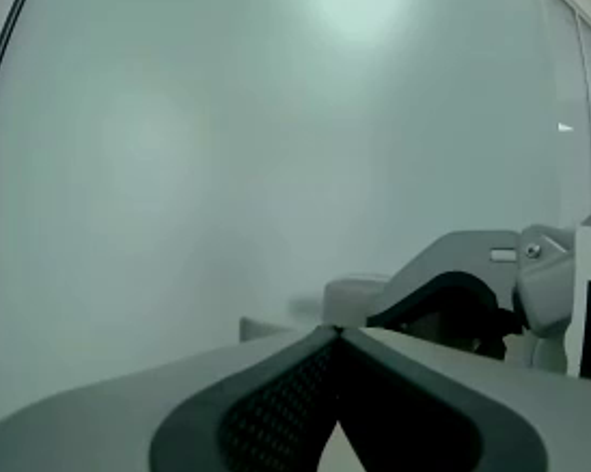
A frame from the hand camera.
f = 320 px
Along the camera's viewing axis, the point at 557,1 is 102.0 centimeters out.
A string stretched from the point at 581,171 to the point at 464,240 would measure 154.3 centimeters.
The distance from the camera to the point at 581,171 is 111.2 centimeters.
In camera coordinates, the point at 576,195 has a depth of 110.0 centimeters.
Along the optical axis, the point at 564,63 is offset behind the point at 551,324 by 93.8 centimeters.
Measured from the camera, the point at 583,322 is 8.0 centimeters away.
